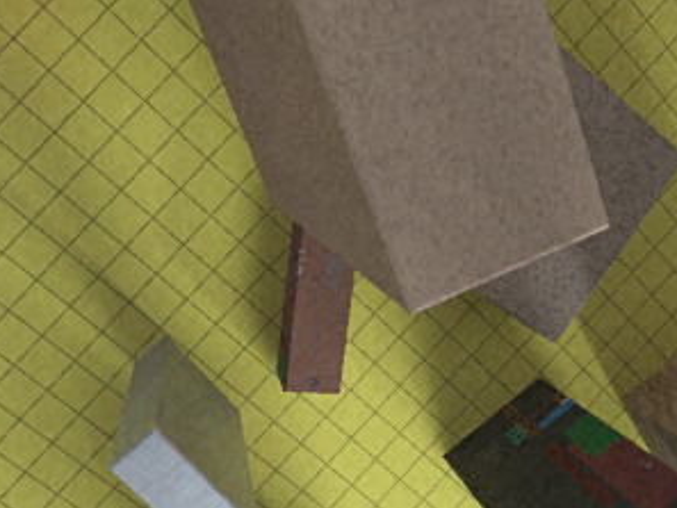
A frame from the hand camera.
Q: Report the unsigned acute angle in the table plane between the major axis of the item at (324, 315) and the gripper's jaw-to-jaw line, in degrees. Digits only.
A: 83
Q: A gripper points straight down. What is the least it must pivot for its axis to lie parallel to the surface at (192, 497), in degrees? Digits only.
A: 90
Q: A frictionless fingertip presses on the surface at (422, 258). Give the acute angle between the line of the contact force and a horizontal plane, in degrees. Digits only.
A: 90
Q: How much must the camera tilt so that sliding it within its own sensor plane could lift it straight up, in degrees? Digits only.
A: 76
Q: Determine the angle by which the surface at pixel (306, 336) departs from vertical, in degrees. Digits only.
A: 90
